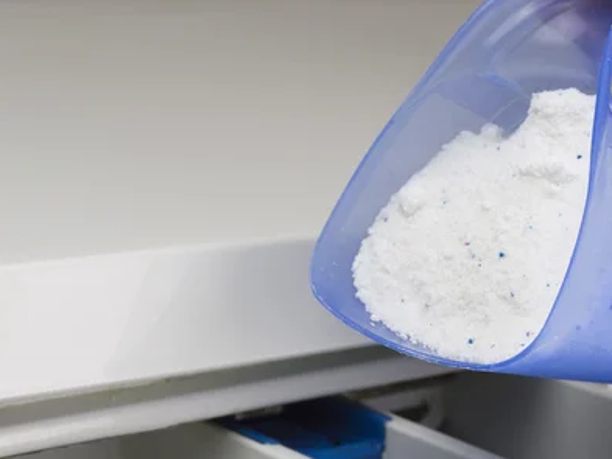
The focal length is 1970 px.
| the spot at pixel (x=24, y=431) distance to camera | 579 mm. |
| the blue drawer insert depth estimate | 665 mm. |
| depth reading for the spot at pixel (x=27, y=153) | 642 mm. |
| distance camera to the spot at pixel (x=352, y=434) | 657 mm. |
